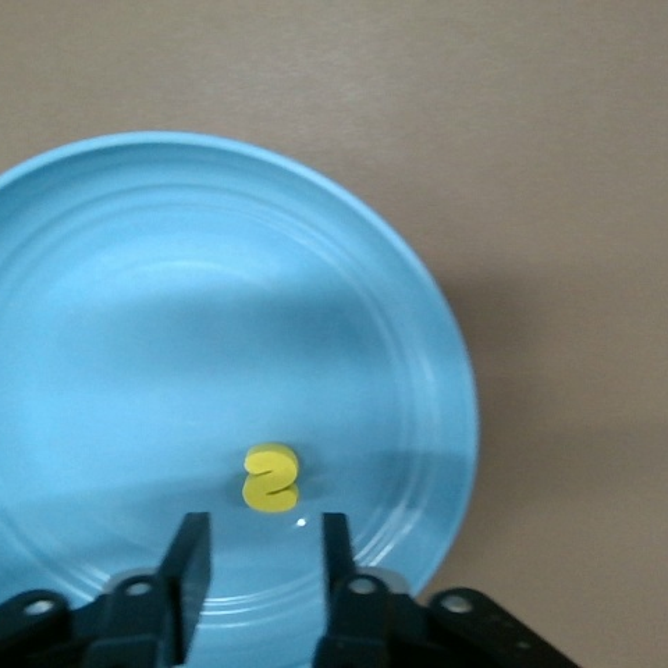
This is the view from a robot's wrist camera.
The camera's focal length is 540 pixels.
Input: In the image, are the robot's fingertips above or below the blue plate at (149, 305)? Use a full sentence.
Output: In the image, the robot's fingertips are below the blue plate at (149, 305).
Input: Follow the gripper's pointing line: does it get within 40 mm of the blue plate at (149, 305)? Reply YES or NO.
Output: NO
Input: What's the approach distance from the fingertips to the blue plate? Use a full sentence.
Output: The forward offset of the blue plate from the gripper's fingertips along the gripper's pointing direction is 27 mm.
